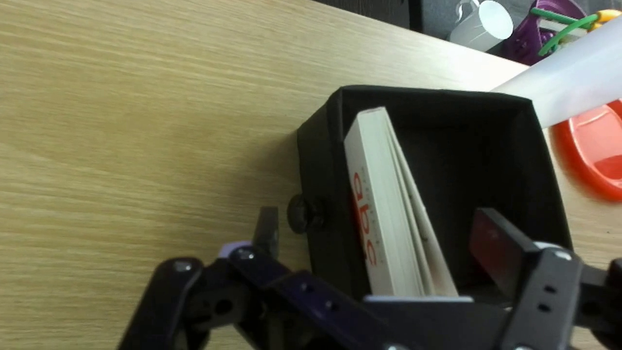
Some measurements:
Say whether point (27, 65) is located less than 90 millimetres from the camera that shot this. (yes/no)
No
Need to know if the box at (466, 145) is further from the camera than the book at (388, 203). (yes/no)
Yes
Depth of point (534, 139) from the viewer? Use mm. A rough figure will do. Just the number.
260
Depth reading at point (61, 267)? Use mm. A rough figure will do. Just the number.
187
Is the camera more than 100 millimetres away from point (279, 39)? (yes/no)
Yes
